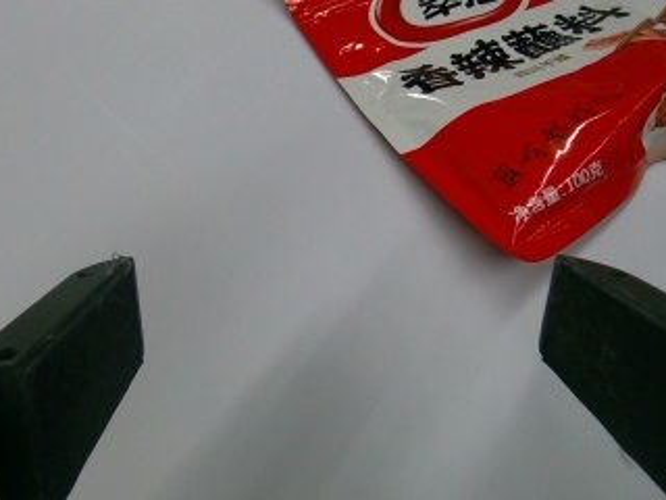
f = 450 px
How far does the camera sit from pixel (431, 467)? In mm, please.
135 millimeters
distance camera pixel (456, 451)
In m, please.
0.14 meters
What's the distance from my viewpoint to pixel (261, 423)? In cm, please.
14 centimeters
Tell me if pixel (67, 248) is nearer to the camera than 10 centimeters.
No
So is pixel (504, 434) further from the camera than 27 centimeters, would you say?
No
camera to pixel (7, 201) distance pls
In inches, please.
7 inches
